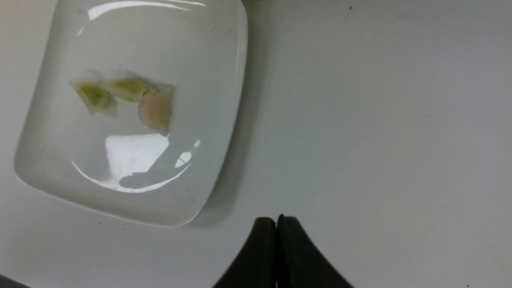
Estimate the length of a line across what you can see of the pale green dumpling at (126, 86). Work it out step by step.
Physical size: about 2.5 cm
Opposite edges: (121, 98), (131, 77)
Apparent size = sqrt((131 - 121)^2 + (98 - 77)^2) = 23 px
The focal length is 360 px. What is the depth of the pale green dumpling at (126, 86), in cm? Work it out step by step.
Distance = focal length * physical size / apparent size = 360 * 2.5 / 23 = 39.1 cm
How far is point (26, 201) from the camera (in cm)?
40.7
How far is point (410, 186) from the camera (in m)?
0.306
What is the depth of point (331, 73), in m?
0.334
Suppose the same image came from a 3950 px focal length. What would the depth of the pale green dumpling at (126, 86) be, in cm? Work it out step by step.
Distance = focal length * physical size / apparent size = 3950 * 2.5 / 23 = 429.3 cm
